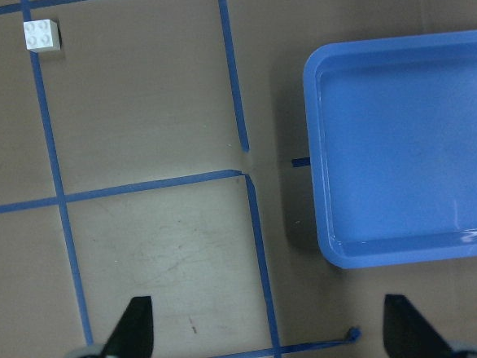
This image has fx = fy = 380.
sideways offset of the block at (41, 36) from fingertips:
0.250 m to the left
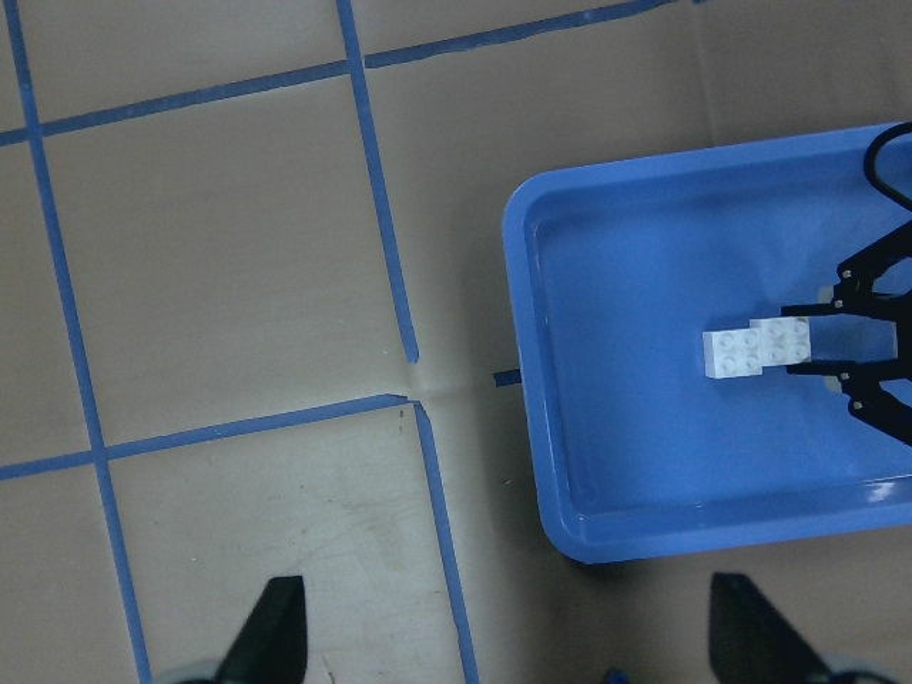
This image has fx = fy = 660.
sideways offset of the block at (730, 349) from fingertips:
0.169 m to the right
